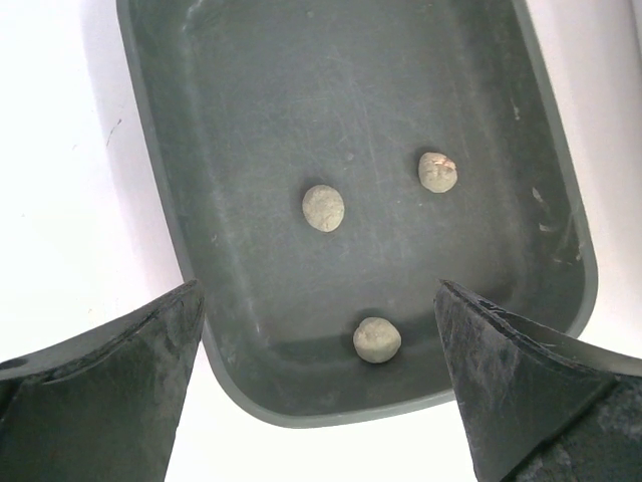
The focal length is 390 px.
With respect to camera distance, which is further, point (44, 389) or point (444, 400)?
point (444, 400)

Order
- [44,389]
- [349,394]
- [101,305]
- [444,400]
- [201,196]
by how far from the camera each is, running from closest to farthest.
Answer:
[44,389] → [444,400] → [349,394] → [201,196] → [101,305]

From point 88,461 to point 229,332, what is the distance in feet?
0.637

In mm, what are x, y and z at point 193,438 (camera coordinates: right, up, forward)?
(-105, -158, 311)

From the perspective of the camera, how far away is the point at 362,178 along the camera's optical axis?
1.007ft

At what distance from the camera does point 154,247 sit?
314 millimetres

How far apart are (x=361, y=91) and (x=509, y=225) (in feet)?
0.510

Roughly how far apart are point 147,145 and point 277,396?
0.616 feet

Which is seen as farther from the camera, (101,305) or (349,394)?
(101,305)

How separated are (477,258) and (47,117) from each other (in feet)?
1.204

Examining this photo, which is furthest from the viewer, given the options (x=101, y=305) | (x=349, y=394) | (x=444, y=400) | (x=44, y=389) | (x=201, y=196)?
(x=101, y=305)

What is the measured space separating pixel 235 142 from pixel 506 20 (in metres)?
0.210

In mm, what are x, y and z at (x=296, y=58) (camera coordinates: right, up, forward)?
(-22, 146, 310)

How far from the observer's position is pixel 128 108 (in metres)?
0.316

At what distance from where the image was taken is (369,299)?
1.002 ft

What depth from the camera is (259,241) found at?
309mm

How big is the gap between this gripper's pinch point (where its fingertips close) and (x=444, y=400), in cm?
14.8

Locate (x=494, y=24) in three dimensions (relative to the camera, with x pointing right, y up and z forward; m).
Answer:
(0.118, 0.150, 0.268)

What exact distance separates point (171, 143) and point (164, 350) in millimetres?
195

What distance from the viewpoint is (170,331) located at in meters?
0.117

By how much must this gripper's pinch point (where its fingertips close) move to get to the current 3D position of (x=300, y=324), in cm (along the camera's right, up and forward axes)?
(-1.6, -4.7, 15.7)

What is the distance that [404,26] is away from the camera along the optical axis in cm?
30.7

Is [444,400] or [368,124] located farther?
[368,124]

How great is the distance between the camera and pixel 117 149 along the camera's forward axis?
1.037 feet

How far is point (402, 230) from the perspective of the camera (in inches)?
12.02

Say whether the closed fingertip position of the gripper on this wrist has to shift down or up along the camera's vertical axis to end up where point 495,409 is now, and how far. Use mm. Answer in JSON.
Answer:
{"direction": "down", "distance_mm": 24}

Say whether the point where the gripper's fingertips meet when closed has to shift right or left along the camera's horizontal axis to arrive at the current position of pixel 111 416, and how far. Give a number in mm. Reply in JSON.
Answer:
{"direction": "left", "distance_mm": 45}
